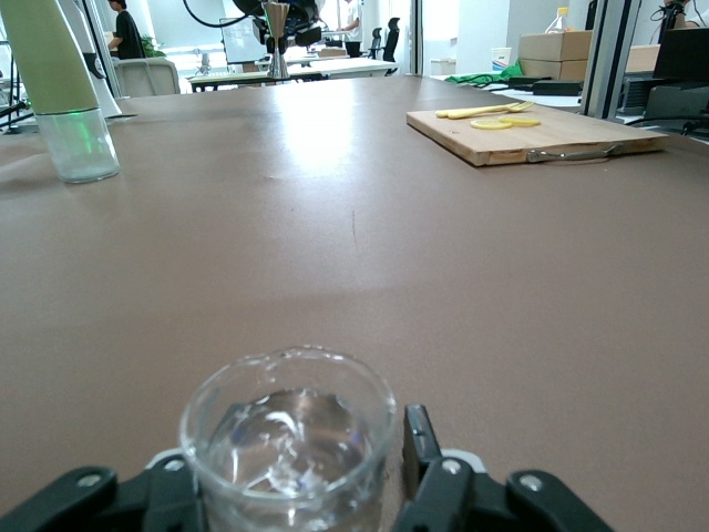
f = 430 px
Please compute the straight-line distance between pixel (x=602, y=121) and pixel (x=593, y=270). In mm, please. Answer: 439 mm
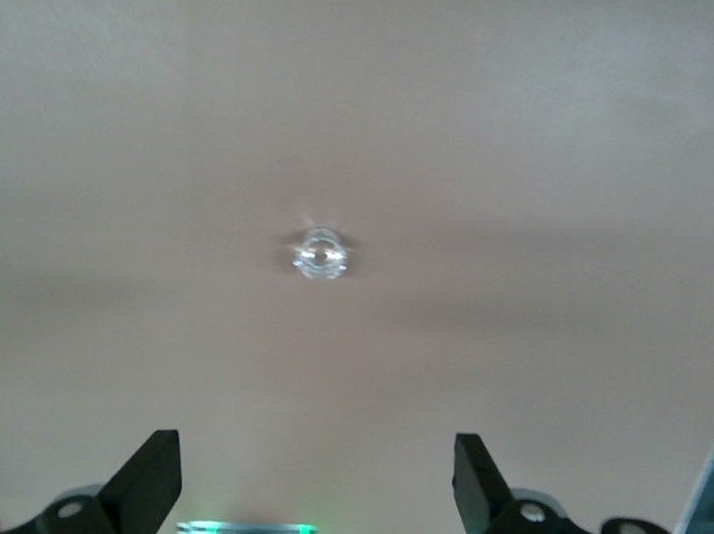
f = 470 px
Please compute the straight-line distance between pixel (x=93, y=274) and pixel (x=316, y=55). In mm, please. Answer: 353 mm
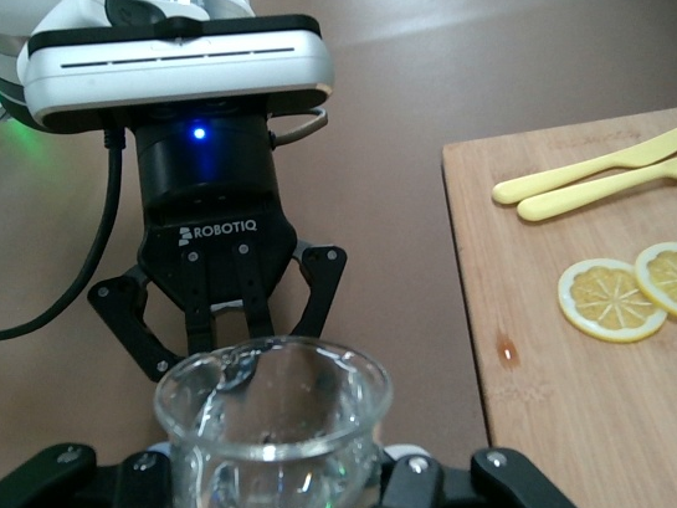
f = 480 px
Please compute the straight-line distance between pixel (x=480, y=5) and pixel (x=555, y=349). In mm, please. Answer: 543 mm
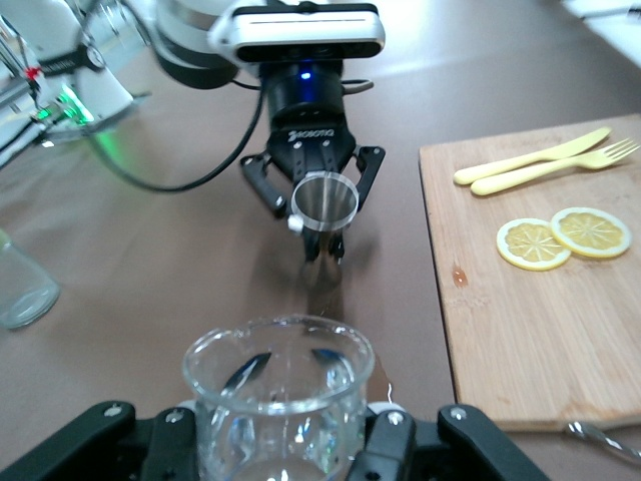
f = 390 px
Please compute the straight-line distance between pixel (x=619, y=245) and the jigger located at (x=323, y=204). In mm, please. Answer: 241 mm
